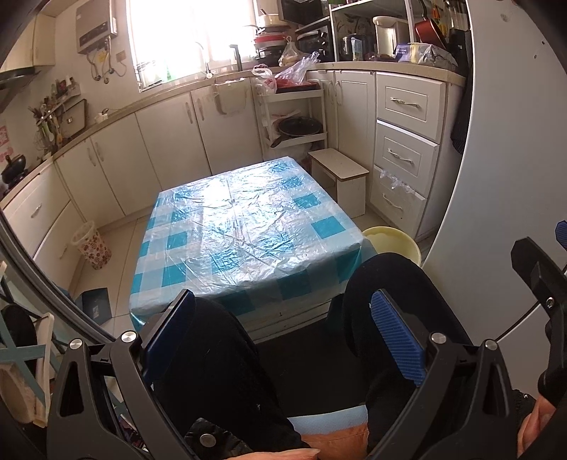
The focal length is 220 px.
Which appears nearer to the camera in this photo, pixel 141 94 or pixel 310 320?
pixel 310 320

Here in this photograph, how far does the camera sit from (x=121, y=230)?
1.297 m

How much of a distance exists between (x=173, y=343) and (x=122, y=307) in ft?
3.565

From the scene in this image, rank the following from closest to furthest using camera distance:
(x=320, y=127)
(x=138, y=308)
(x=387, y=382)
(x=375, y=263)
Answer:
(x=387, y=382)
(x=375, y=263)
(x=138, y=308)
(x=320, y=127)

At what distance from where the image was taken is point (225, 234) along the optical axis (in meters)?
0.474

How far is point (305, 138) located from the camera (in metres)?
1.189

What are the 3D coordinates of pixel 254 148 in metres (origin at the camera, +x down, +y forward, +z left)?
(-0.542, 1.368, 0.182)

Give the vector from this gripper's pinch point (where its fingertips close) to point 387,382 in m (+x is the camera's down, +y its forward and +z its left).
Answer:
(0.137, 0.049, -0.119)

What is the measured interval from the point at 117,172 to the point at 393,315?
1.589 metres

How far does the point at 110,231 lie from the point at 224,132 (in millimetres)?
1147

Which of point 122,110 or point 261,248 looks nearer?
point 261,248

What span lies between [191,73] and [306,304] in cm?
189.5

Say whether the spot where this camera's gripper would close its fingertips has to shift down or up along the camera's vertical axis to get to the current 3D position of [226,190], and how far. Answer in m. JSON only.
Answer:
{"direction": "up", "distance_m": 0.154}

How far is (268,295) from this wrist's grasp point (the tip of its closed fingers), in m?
0.250

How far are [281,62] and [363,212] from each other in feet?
3.681

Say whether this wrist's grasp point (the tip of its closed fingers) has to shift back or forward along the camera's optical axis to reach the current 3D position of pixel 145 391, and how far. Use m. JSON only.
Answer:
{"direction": "back", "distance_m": 0.090}

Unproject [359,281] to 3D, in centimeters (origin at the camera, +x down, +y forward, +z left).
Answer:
(6.9, 27.3, -10.4)

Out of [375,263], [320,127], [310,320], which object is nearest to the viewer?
[375,263]

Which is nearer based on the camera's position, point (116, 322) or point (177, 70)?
point (116, 322)

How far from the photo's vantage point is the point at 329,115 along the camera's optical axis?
44.28 inches

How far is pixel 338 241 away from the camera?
1.326 ft

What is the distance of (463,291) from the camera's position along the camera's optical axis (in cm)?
46.4

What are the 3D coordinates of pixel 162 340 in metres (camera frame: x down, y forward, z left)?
(0.047, 0.074, 0.051)

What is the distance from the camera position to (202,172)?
135.0cm

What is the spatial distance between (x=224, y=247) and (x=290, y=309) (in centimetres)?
18.3

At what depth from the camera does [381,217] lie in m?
1.077

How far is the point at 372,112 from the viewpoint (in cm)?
79.3
